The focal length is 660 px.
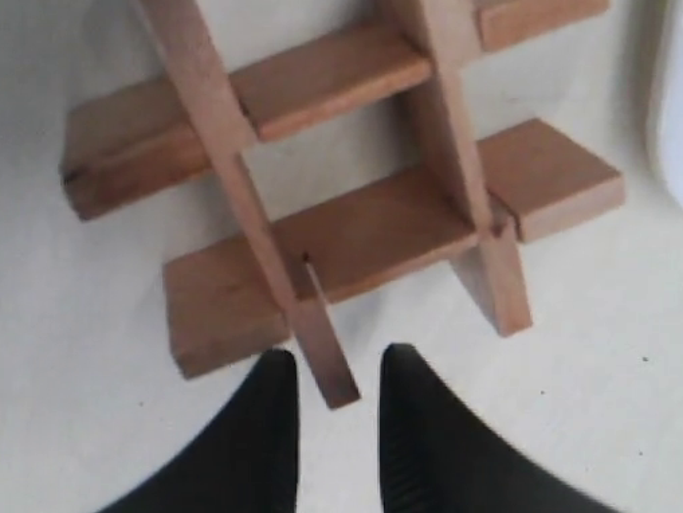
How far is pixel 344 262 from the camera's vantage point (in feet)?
0.368

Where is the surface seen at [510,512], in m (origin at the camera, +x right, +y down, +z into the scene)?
(0.016, 0.025, 0.066)

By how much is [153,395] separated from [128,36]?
7.2 centimetres

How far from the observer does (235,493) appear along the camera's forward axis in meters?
0.070

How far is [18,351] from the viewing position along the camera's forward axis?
0.392 ft

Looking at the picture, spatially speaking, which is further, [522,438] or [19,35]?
[522,438]

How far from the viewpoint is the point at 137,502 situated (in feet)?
0.223

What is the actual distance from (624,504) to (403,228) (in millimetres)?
151

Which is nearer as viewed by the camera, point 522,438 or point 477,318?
point 477,318

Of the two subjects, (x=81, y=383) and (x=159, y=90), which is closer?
(x=159, y=90)

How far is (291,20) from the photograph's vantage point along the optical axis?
10.4cm

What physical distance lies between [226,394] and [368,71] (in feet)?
0.254

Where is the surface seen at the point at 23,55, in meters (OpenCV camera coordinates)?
(-0.046, -0.029, 0.095)

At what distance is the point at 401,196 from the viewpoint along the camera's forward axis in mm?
120

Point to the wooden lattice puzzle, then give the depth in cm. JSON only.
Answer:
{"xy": [342, 235], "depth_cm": 11.7}

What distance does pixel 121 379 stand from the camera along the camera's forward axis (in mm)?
130

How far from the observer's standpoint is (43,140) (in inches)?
4.00

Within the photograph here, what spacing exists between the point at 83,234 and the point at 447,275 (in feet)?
0.240
